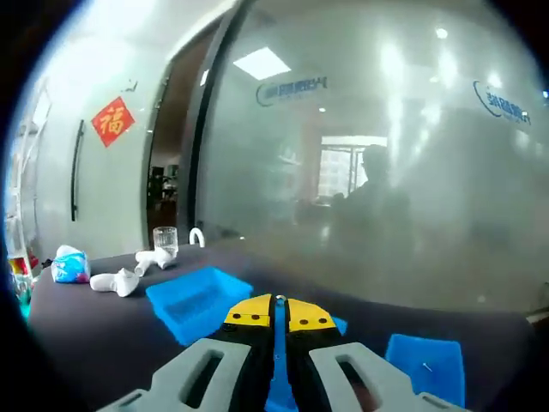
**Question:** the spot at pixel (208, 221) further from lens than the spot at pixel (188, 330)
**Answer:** yes

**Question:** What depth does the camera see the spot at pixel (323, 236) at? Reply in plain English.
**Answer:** It's 0.421 m away.

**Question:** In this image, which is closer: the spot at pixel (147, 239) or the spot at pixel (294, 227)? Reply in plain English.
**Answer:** It's the spot at pixel (294, 227).

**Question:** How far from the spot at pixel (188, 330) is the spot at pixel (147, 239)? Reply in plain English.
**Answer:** ~1.513 m

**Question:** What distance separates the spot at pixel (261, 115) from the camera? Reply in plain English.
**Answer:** 0.492 m or so.

